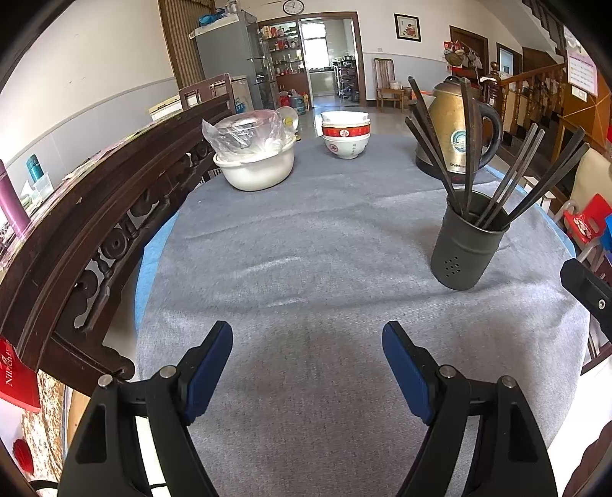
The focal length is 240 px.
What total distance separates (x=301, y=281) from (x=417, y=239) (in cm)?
17.7

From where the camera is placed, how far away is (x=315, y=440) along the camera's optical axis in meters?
0.164

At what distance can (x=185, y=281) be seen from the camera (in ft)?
1.040

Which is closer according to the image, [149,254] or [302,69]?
[149,254]

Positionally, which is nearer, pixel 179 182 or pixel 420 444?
pixel 420 444

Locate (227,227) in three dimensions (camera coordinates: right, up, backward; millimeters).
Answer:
(-136, 61, -393)

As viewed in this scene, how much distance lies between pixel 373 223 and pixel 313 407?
0.888ft

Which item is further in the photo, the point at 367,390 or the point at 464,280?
the point at 464,280

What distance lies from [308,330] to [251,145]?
337mm

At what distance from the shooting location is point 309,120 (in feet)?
10.211

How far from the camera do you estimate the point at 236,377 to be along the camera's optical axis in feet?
0.702

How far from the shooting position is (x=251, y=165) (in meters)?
0.408

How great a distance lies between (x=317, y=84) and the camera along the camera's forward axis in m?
3.723

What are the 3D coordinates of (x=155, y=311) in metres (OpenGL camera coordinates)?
(-0.214, -0.069, -0.282)

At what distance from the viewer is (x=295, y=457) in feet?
0.503

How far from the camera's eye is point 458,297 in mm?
239

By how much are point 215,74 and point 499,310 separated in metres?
3.098

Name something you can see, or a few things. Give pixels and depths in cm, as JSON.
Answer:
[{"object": "dark metal utensil holder", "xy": [467, 245], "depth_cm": 19.9}, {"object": "brass electric kettle", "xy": [455, 126], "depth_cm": 33.3}]
